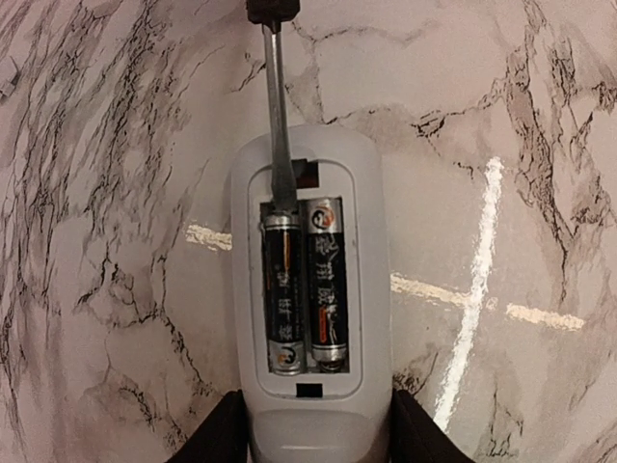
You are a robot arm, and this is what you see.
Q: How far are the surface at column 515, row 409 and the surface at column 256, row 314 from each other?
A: 3.8 in
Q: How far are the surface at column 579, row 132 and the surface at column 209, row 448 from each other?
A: 6.6 in
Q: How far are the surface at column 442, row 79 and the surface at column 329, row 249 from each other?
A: 3.3 in
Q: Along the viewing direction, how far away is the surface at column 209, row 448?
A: 2.5 in
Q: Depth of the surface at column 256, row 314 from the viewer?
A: 3.3 in
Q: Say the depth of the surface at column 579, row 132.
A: 3.9 in
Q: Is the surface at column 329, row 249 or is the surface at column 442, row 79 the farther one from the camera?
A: the surface at column 442, row 79
